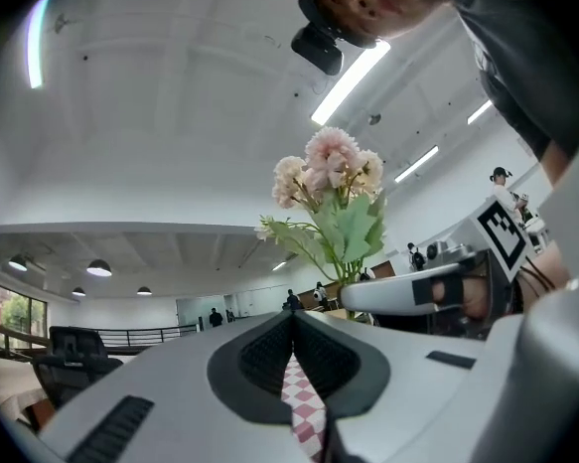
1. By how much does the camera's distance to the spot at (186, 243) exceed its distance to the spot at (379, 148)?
Roughly 1.1 m
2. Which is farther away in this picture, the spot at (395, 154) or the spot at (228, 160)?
The spot at (395, 154)
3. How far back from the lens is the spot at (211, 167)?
Roughly 2.1 m
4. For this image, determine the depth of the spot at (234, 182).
Roughly 2.2 m
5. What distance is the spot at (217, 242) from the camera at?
Roughly 4.5 m
